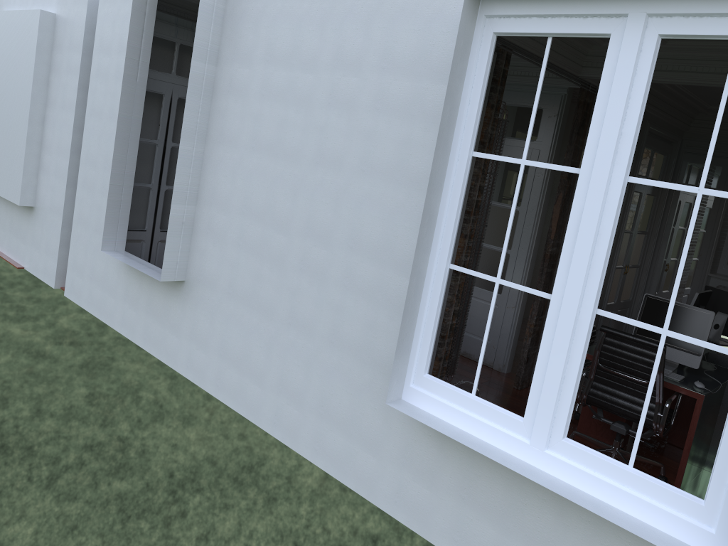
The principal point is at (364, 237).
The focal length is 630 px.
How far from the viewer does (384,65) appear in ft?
11.4

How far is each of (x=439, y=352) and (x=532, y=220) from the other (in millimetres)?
1900

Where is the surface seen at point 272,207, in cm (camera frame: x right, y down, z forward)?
(-59, -19, 408)

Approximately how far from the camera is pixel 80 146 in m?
6.14

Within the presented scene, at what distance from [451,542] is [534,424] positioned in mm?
885

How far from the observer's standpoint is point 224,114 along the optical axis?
4446mm

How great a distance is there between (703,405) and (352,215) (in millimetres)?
2616

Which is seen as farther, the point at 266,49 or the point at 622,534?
the point at 266,49

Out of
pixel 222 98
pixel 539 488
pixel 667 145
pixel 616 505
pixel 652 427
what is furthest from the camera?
pixel 667 145

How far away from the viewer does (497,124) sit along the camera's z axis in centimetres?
462

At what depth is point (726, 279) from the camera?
23.7ft

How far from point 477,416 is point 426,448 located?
469 mm

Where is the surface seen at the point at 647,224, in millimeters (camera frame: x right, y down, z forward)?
(3369, -161, 7486)

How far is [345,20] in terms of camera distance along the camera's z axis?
3678 mm

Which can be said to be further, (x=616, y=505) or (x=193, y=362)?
(x=193, y=362)

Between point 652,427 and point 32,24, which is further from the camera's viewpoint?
point 32,24

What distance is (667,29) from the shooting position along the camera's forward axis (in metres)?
2.39

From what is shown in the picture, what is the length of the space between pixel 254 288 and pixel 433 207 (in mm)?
1658

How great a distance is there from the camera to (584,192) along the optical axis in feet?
8.51

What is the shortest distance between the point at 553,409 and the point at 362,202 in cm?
153

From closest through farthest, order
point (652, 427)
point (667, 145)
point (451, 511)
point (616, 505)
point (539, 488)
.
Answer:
1. point (616, 505)
2. point (539, 488)
3. point (451, 511)
4. point (652, 427)
5. point (667, 145)

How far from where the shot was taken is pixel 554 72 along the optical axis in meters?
4.86

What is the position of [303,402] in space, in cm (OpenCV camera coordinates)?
(-37, 101, 386)
